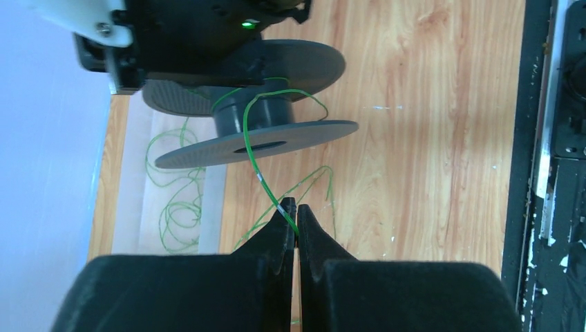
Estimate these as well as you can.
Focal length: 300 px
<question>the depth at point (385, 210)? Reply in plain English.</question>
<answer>The depth of point (385, 210) is 430 mm.</answer>
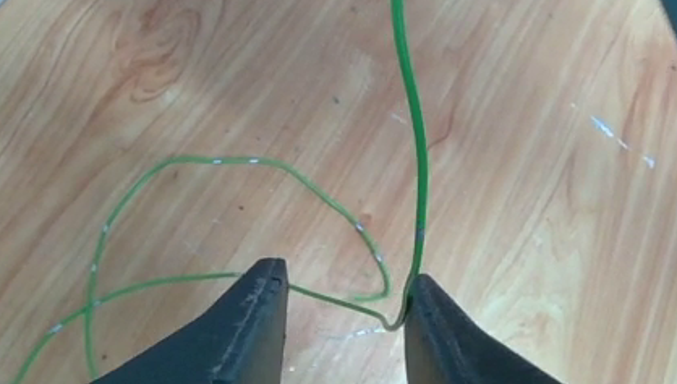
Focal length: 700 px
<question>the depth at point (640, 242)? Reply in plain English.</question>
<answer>The depth of point (640, 242) is 334 mm.</answer>
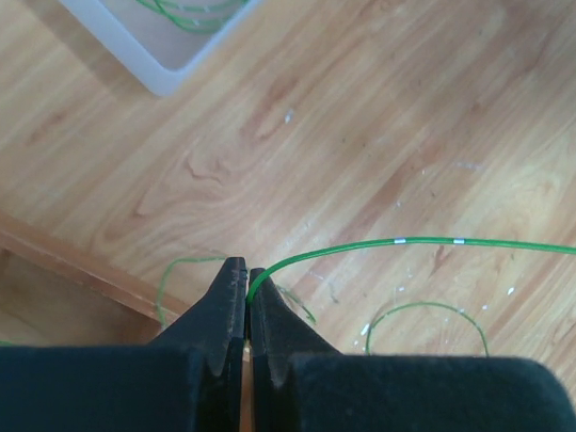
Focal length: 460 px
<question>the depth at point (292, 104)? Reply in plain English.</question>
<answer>The depth of point (292, 104) is 292 mm.</answer>
